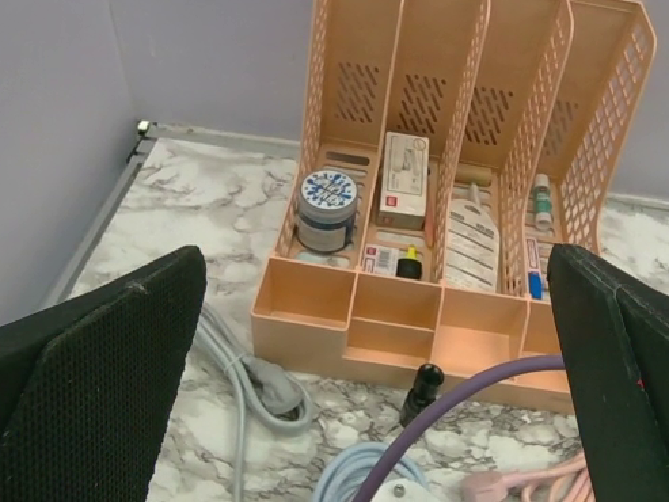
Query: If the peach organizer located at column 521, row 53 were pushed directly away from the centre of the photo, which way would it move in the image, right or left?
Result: right
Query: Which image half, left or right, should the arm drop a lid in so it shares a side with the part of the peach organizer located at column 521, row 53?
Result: right
